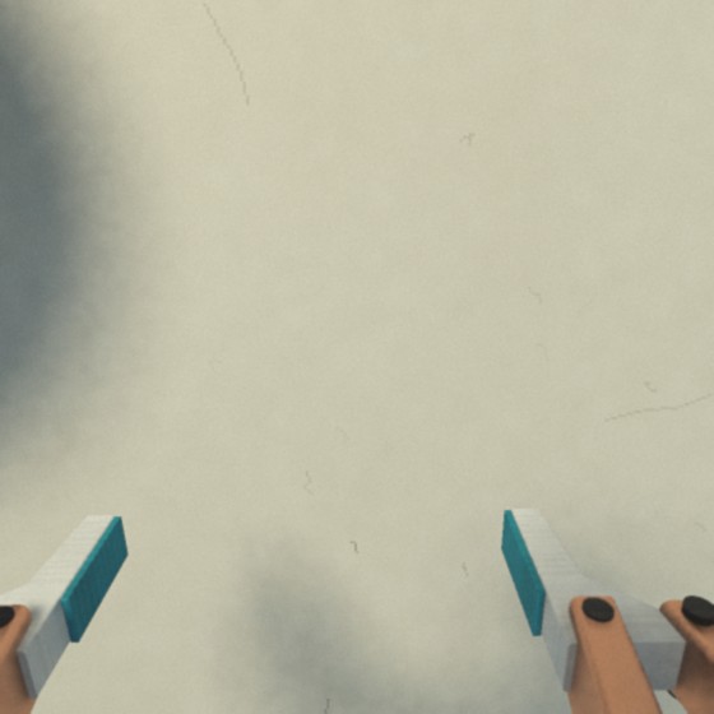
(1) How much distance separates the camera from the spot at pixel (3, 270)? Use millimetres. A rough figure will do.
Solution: 155 mm
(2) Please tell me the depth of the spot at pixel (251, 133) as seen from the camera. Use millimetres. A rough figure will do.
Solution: 146 mm
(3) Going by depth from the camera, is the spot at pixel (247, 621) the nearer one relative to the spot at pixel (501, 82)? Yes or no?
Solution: no
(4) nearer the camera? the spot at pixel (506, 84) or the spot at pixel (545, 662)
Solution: the spot at pixel (506, 84)
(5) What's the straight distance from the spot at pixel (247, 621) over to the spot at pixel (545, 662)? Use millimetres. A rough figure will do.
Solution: 105 mm
